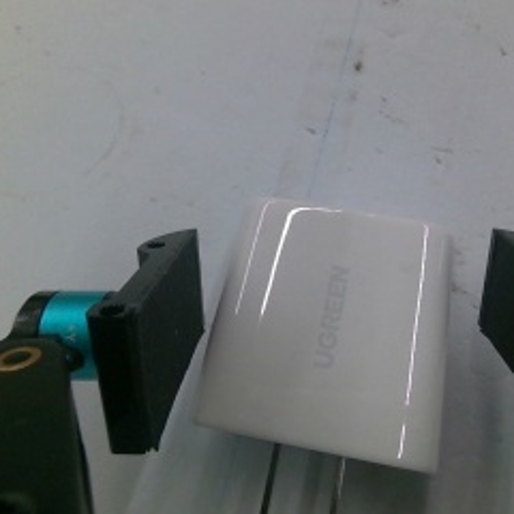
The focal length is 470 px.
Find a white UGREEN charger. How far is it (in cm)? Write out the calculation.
Pixel: (322, 375)
Edges: (314, 449), (354, 212)
Size in pixels = √((354 - 314)² + (449 - 212)²) = 240 px
True size ≈ 4.7 cm
Distance from the camera = focal length × true size / size in pixels = 470 × 4.7 / 240 = 9.2 cm
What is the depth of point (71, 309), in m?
0.07
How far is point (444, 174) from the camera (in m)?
0.13
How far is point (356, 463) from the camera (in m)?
0.10
